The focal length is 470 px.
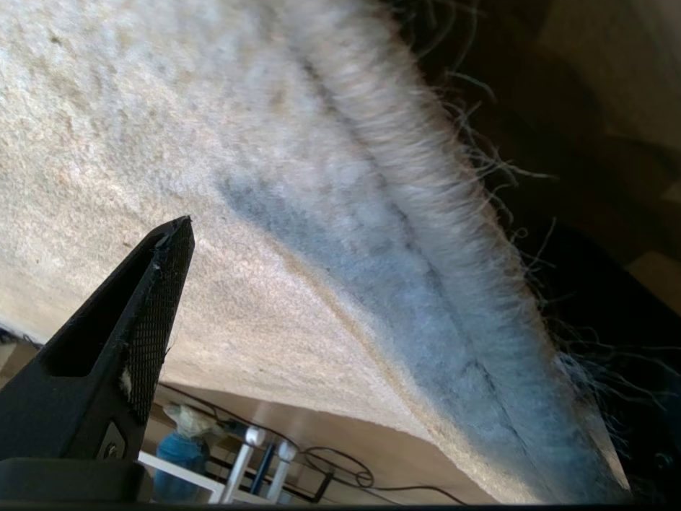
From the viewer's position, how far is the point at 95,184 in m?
0.168

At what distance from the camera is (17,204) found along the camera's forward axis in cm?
21.6

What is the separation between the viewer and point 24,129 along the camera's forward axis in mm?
149

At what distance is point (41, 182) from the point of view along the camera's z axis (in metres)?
0.186
